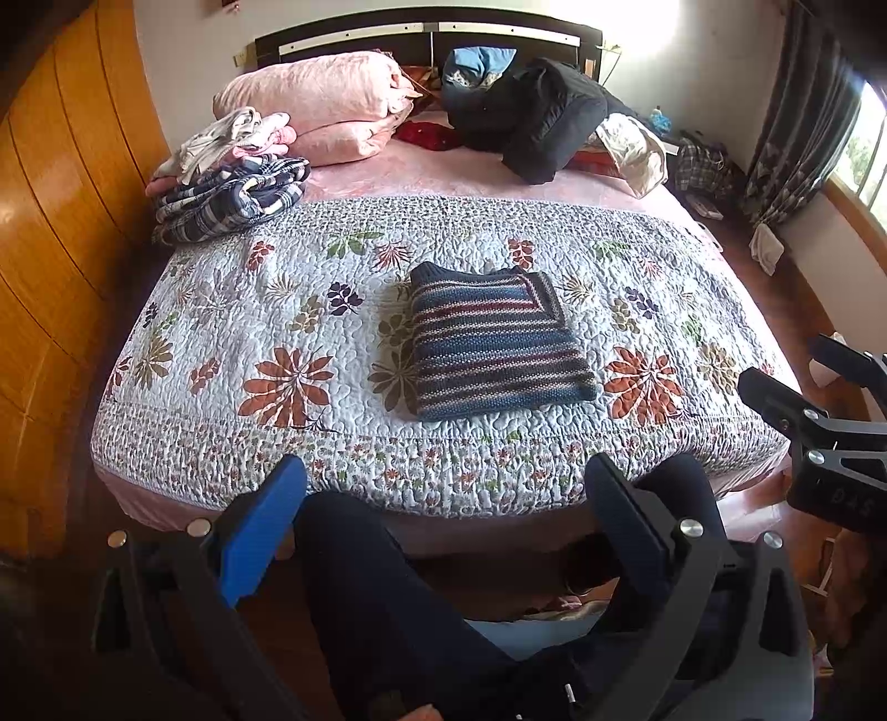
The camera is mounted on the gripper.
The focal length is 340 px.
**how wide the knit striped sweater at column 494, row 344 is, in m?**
0.241m

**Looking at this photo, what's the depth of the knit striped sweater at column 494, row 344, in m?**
0.493m

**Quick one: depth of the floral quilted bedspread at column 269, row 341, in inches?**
22.1in

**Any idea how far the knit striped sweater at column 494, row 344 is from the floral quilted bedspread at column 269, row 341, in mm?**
397mm

